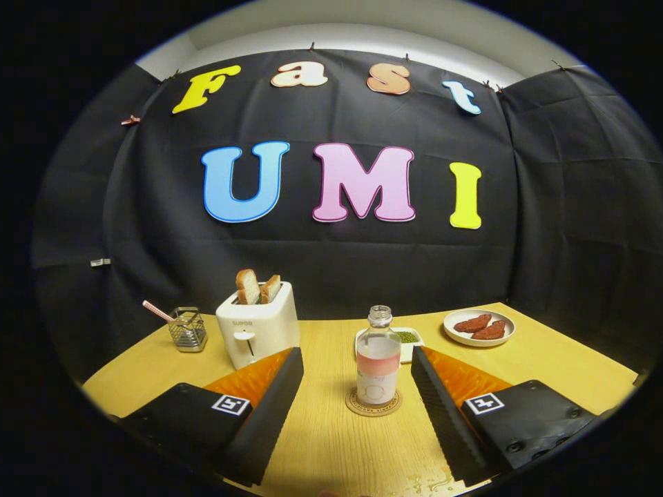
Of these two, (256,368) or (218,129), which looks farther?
(218,129)

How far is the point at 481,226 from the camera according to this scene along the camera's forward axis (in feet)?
2.514

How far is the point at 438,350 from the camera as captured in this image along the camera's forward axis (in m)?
0.409

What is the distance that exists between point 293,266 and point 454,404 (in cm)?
64.7

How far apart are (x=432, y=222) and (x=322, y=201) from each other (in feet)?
1.274

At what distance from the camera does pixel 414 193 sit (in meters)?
0.718

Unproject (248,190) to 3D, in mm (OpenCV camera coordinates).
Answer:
(-265, -206, 659)

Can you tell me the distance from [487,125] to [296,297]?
1.222 metres

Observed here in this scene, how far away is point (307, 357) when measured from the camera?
421mm

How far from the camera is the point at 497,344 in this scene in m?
0.362

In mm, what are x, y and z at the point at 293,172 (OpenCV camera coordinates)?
(-125, -270, 668)

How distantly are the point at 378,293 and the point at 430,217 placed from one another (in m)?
0.351

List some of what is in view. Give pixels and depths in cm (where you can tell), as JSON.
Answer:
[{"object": "table", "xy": [329, 442]}, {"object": "coaster", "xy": [373, 404], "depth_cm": 25.2}, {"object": "bottle", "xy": [378, 359], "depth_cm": 24.0}, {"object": "cloth wall", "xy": [556, 276], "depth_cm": 59.8}]

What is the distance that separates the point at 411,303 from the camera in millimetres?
744

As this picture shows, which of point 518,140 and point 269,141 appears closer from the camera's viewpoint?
point 269,141

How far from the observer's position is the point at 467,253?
2.507 ft

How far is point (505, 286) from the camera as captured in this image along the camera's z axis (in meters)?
0.812

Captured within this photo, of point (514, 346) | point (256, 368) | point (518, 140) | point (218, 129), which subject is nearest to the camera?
point (256, 368)
